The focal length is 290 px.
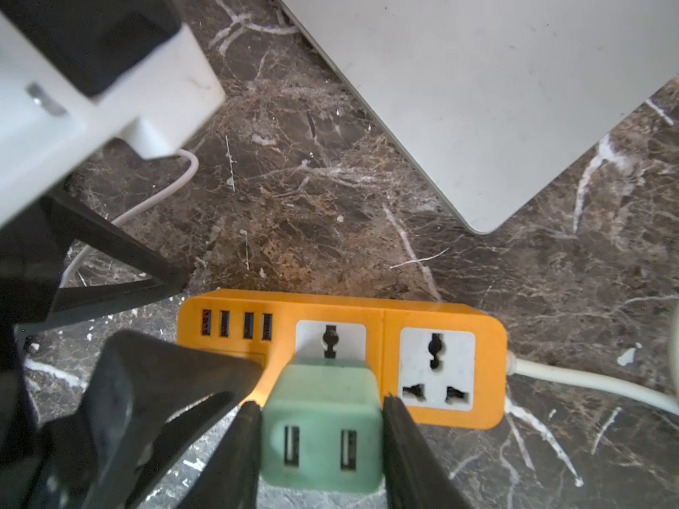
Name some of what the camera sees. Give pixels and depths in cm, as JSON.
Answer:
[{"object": "laptop charger", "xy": [322, 435], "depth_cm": 9.0}, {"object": "orange power strip", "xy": [383, 317], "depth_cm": 13.9}]

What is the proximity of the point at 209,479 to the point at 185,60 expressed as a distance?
3.80 inches

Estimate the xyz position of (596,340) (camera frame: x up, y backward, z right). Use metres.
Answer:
(-0.044, -0.166, 0.141)

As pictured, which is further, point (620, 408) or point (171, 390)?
point (620, 408)

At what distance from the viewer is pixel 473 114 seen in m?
0.16

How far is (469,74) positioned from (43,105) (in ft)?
0.61

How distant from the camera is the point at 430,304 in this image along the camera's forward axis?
6.14 inches

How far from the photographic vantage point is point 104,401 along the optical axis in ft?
0.21

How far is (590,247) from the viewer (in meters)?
0.17

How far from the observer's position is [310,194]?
0.18m

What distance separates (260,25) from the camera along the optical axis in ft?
0.61

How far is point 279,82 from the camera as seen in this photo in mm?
182

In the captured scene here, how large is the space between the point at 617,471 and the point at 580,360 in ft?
0.18

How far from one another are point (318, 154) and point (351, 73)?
46 millimetres

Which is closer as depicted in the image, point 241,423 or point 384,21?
point 241,423

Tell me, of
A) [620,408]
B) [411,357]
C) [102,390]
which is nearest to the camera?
[102,390]

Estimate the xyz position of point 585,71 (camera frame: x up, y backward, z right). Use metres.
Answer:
(0.093, -0.163, 0.133)

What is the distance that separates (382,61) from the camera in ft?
0.55
